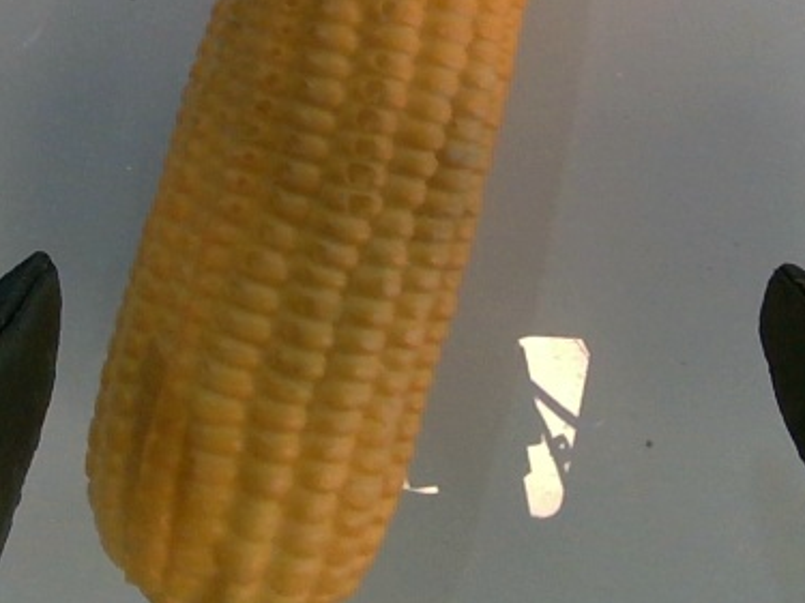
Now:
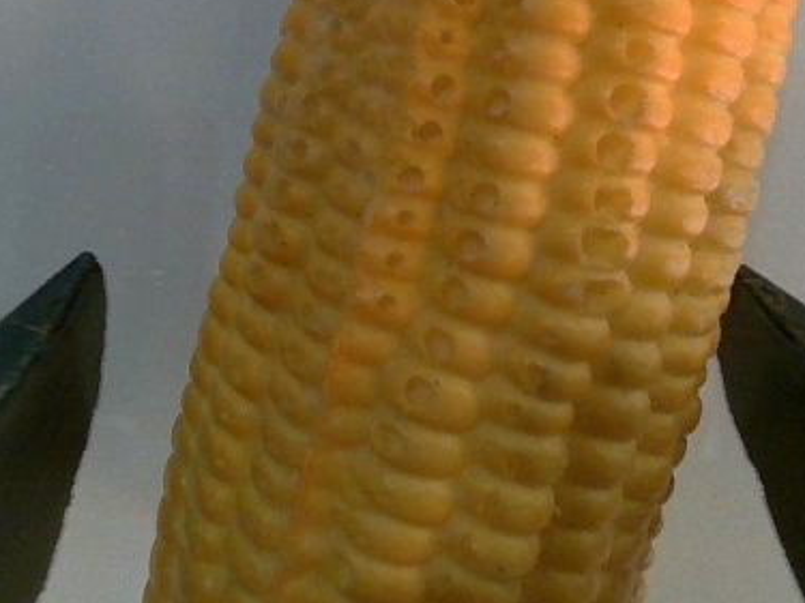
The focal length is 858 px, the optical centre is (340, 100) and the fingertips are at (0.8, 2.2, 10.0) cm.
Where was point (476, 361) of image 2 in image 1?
[286, 242]
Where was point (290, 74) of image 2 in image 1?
[197, 77]
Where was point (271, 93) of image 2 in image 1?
[187, 90]
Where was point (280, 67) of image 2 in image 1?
[193, 75]
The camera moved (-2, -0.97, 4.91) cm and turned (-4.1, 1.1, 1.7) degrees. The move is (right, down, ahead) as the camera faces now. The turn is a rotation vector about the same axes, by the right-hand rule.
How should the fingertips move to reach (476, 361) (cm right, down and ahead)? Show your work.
In image 1: (286, 242)
Lens distortion: small
Corrected for the turn = (286, 242) rotated by (4.1, -1.1, -1.7) degrees = (273, 181)
Shift in x = 273 − 476 = -203 px
Pixels from centre = 273 − 340 = -67 px
Depth = (focal length × move right − pixels from centre × move ahead) ÷ shift = (858 × (-2) − (-67) × 4.91) ÷ (-203) = (-1716 − (-328.97)) ÷ (-203) = -1387.03 ÷ (-203) = 6.8 cm
Right of the camera = (x − centre x) × depth ÷ focal length = (476 − 340) × 6.8 ÷ 858 = 1.1 cm
Down from the camera = (y − centre y) × depth ÷ focal length = (361 − 100) × 6.8 ÷ 858 = 2.1 cm
Offset = (right, down, depth) − fingertips = (1.1, 2.1, 6.8) − (0.8, 2.2, 10.0) = (0.3, -0.1, -3.2) cm
Between the fingers? maybe
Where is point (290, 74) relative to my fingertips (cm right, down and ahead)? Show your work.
In image 1: (197, 77)
Lens distortion: small
Corrected for the turn = (197, 77) rotated by (4.1, -1.1, -1.7) degrees = (178, 20)
Shift in x = 178 − 290 = -112 px
Pixels from centre = 178 − 340 = -162 px
Depth = (focal length × move right − pixels from centre × move ahead) ÷ shift = (858 × (-2) − (-162) × 4.91) ÷ (-112) = (-1716 − (-795.42)) ÷ (-112) = -920.58 ÷ (-112) = 8.2 cm
Right of the camera = (x − centre x) × depth ÷ focal length = (290 − 340) × 8.2 ÷ 858 = -0.5 cm
Down from the camera = (y − centre y) × depth ÷ focal length = (74 − 100) × 8.2 ÷ 858 = -0.2 cm
Offset = (right, down, depth) − fingertips = (-0.5, -0.2, 8.2) − (0.8, 2.2, 10.0) = (-1.3, -2.4, -1.8) cm
Between the fingers? no
